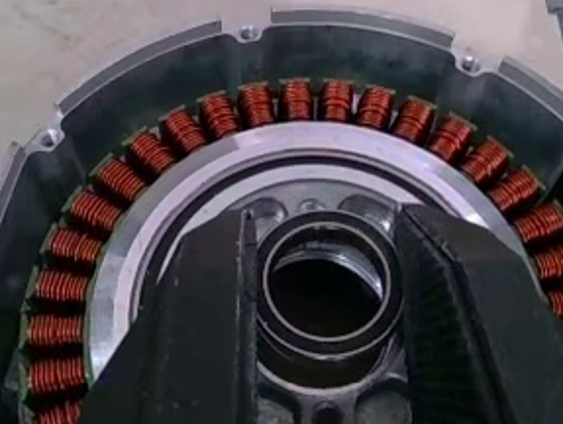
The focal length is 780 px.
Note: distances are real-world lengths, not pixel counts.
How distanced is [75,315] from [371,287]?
1.59 inches

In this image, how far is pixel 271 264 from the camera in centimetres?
10.3

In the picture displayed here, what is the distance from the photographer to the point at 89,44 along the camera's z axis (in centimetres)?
14.8

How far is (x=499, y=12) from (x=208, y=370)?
11.5 cm

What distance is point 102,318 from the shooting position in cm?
10.2

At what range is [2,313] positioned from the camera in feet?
0.34

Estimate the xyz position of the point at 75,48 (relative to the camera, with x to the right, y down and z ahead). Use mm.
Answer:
(-40, -32, 147)

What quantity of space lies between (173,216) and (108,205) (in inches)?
0.46

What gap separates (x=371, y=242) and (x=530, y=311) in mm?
34

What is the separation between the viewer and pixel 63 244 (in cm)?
10.8

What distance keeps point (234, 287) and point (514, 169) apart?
0.06 meters

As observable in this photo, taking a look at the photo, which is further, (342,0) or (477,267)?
(342,0)

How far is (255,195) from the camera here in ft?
0.35

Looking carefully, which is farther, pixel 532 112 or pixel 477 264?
pixel 532 112

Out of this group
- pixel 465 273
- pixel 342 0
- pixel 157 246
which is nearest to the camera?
pixel 465 273

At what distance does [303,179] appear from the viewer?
109mm

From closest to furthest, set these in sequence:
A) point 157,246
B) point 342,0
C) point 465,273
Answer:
point 465,273 < point 157,246 < point 342,0

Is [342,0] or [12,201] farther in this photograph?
[342,0]

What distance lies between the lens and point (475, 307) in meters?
0.07

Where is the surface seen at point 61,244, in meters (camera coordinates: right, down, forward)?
(-0.031, 0.004, 0.108)

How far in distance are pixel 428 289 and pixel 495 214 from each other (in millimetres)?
31

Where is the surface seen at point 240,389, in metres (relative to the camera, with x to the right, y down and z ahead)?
(-0.003, 0.015, 0.065)

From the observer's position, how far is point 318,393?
0.10 metres
